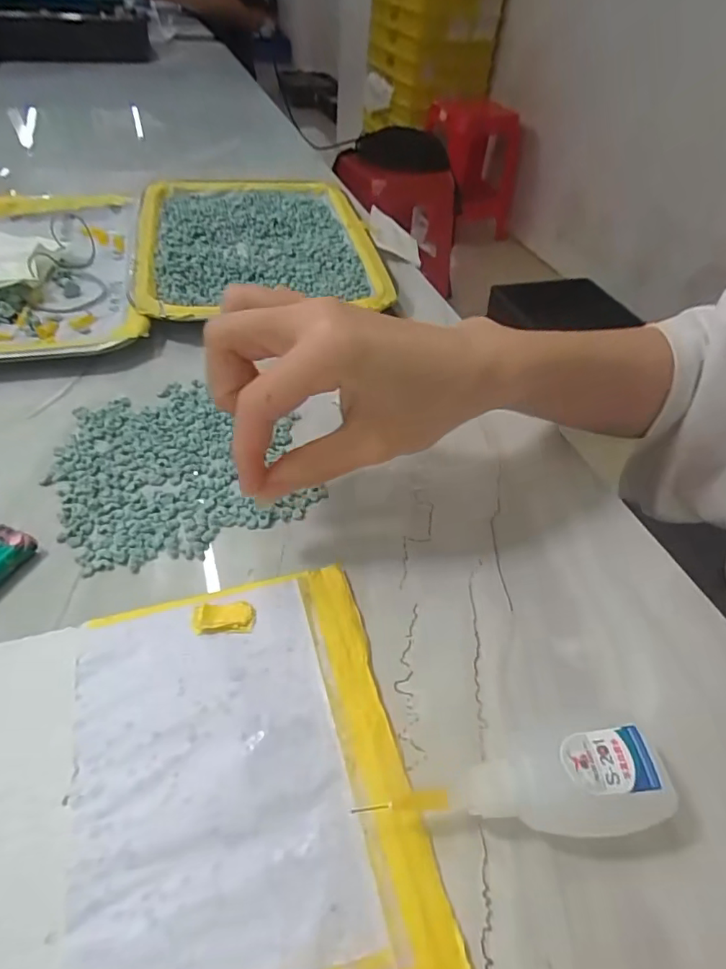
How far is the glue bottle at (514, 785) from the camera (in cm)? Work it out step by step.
Endpoints: (356, 812), (665, 773)
Actual size ≈ 10.5 cm
Size in pixels = √((665 − 356)² + (812 − 773)²) = 311 px
Focal length ≈ 530 px
Depth = focal length × actual size ÷ size in pixels = 530 × 10.5 ÷ 311 = 17.9 cm
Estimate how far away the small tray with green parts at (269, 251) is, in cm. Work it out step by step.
Endpoints: (132, 274), (390, 274)
Actual size ≈ 21.9 cm
Size in pixels = 390 − 132 = 258 px
Depth = focal length × actual size ÷ size in pixels = 530 × 21.9 ÷ 258 = 45.0 cm
